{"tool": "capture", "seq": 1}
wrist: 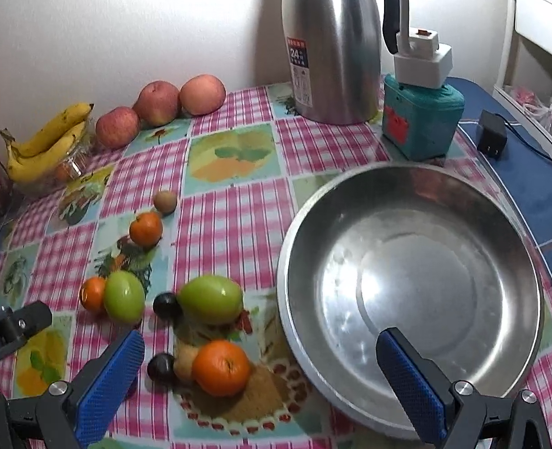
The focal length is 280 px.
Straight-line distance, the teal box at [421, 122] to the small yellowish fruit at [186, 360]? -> approximately 30.8 cm
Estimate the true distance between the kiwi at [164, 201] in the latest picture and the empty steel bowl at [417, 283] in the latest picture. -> approximately 26.1 cm
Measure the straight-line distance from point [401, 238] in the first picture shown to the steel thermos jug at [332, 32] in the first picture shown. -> approximately 23.8 cm
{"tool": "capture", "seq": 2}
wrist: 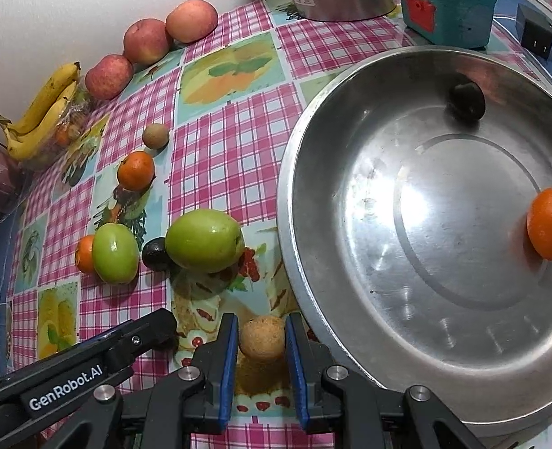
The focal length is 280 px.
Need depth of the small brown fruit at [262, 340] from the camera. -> approximately 11.0 cm
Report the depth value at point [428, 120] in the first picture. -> approximately 24.1 cm
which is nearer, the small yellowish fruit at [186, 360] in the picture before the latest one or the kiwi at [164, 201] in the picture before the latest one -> the small yellowish fruit
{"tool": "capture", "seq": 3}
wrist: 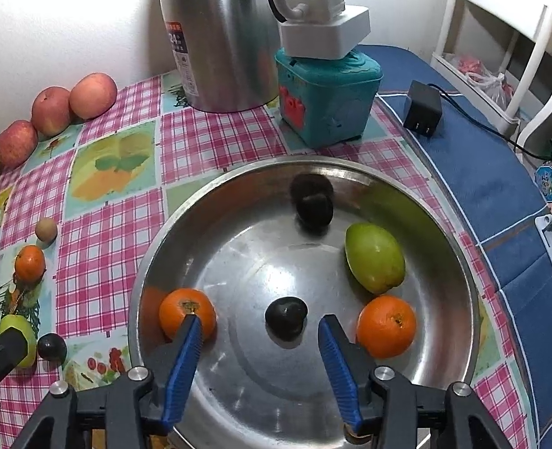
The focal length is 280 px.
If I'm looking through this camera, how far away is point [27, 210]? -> approximately 23.6 cm
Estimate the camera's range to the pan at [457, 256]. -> approximately 16.6 cm
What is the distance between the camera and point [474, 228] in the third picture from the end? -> approximately 21.8 cm
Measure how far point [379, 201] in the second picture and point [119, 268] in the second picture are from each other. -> approximately 18.0 cm
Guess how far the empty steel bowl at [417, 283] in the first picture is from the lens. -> approximately 20.7 cm
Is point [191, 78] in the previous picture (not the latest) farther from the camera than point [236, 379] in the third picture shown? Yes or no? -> yes
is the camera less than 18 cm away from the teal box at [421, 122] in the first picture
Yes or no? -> no
